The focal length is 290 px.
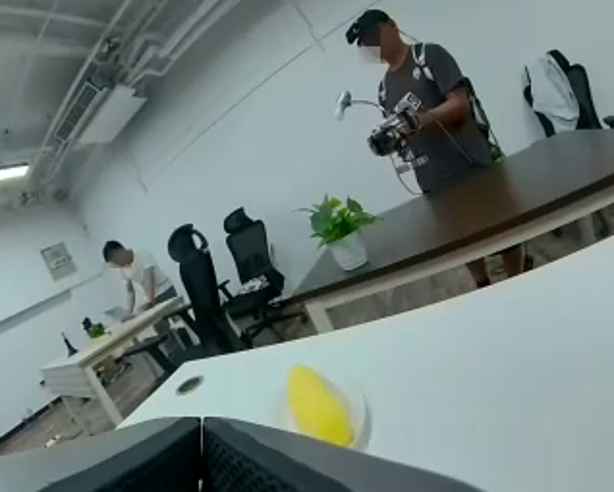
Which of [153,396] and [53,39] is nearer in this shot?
[153,396]

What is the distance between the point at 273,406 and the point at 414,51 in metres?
1.520

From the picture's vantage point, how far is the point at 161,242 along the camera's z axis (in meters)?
3.759

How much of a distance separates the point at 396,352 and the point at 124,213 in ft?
14.697

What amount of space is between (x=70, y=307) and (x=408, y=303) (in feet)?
15.383

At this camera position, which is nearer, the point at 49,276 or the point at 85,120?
the point at 85,120

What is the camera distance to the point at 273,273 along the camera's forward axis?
2645 mm

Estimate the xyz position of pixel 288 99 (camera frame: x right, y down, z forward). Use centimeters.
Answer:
(-11.4, -140.7, 275.4)

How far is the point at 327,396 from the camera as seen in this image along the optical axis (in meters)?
0.308

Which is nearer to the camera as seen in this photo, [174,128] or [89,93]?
[89,93]

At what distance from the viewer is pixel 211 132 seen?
3073 millimetres

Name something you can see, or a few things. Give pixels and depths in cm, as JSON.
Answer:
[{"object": "corn cob", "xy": [315, 402], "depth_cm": 30.3}]

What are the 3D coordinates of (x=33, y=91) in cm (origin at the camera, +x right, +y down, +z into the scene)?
(-288.4, -193.1, 218.2)

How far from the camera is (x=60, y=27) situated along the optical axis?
6.030 feet

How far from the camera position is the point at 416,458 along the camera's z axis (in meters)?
0.242

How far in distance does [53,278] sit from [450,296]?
512.3 cm

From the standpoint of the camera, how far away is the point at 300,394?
33.2 centimetres

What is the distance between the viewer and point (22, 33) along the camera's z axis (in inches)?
58.32
